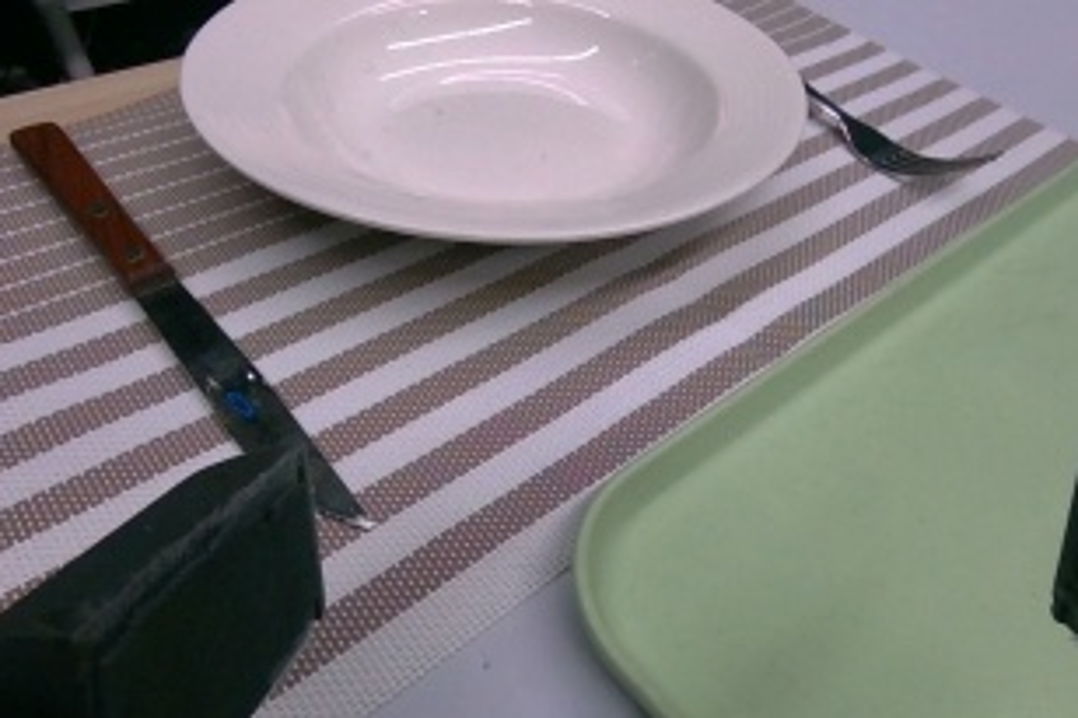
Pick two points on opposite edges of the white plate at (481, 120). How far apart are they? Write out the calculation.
Real span ≈ 19.0 cm
Opposite edges: (194, 120), (799, 120)
Span in pixels = 799 - 194 = 605 px
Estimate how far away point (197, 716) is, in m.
0.064
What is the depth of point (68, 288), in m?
0.222
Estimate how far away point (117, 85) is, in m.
0.337
